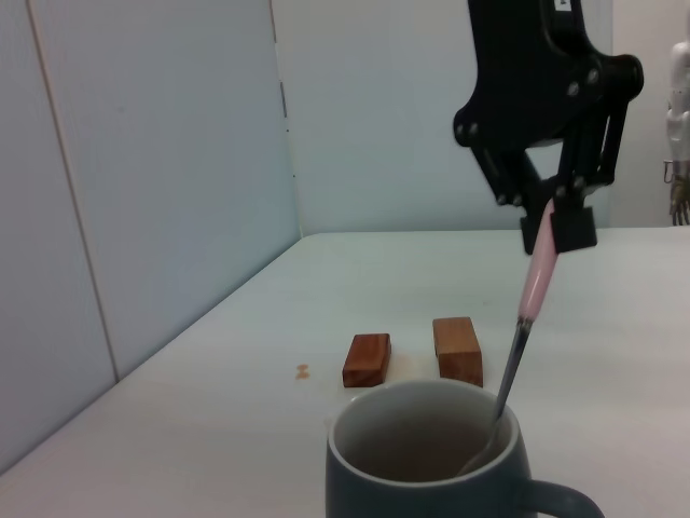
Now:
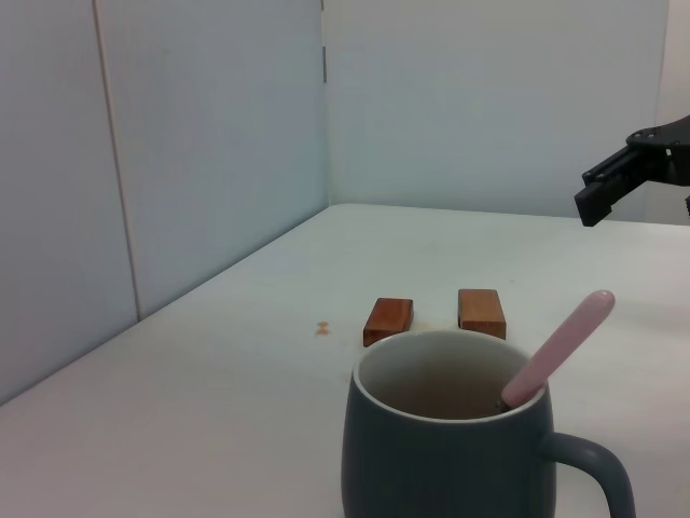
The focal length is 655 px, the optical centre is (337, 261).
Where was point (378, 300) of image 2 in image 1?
[355, 337]
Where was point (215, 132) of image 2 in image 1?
[177, 181]
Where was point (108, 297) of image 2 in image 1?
[82, 362]
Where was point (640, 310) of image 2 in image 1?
[612, 323]
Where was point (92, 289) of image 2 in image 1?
[64, 357]
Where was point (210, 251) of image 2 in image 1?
[184, 301]
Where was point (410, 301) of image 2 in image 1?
[387, 335]
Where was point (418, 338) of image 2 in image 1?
[392, 391]
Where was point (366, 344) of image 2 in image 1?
[345, 386]
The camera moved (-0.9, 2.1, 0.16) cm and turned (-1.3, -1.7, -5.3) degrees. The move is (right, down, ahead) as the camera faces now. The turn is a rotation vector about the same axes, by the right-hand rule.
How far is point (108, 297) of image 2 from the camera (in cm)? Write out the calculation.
Same point in image 1: (82, 362)
Lens distortion: small
Corrected for the turn = (82, 362) rotated by (1.3, 1.7, 5.3) degrees = (97, 323)
Shift in y = 323 - 297 = 26 px
Pixels from centre = 323 - 261 = 62 px
Depth = (focal length × move down - pixels from centre × move ahead) / shift = (655 × 2.1 - 62 × 0.16) / 26 = (1375.5 - 9.92) / 26 = 1365.58 / 26 = 52.5 cm
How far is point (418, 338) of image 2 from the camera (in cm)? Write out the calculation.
Same point in image 1: (392, 391)
Lens distortion: small
Corrected for the turn = (392, 391) rotated by (1.3, 1.7, 5.3) degrees = (400, 381)
Shift in y = 381 - 338 = 43 px
Pixels from centre = 381 - 261 = 120 px
Depth = (focal length × move down - pixels from centre × move ahead) / shift = (655 × 2.1 - 120 × 0.16) / 43 = (1375.5 - 19.2) / 43 = 1356.3 / 43 = 31.5 cm
